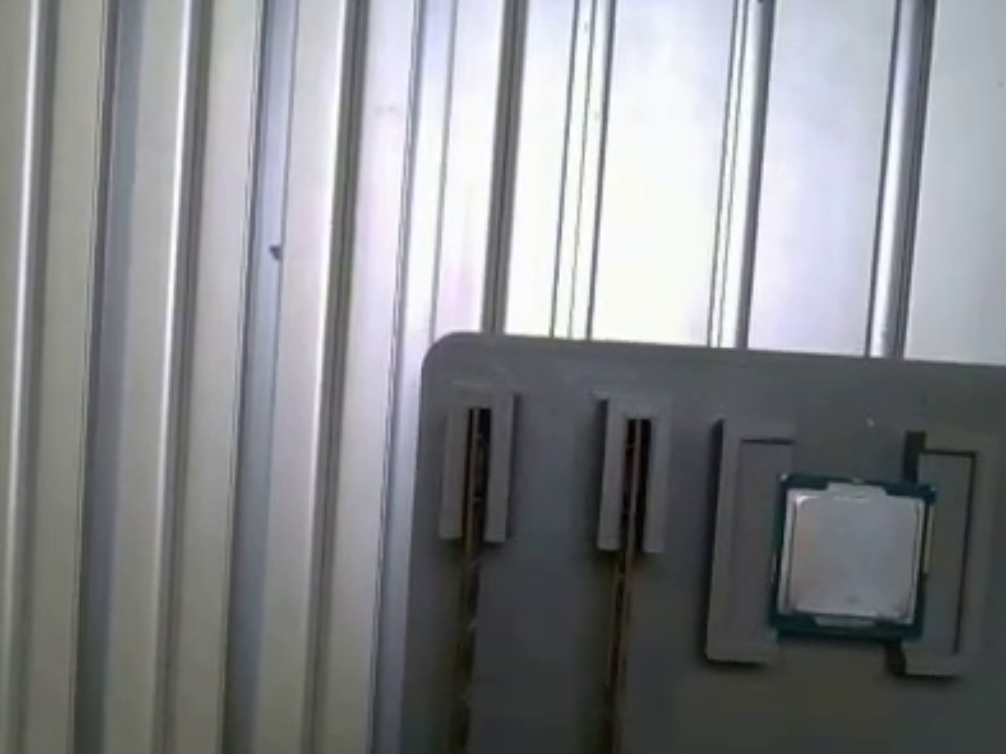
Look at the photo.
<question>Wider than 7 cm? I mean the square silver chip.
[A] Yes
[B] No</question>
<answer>B</answer>
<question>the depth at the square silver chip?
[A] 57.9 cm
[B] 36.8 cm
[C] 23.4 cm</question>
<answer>C</answer>
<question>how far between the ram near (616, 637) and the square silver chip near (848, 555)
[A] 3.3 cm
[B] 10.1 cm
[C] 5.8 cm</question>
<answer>C</answer>
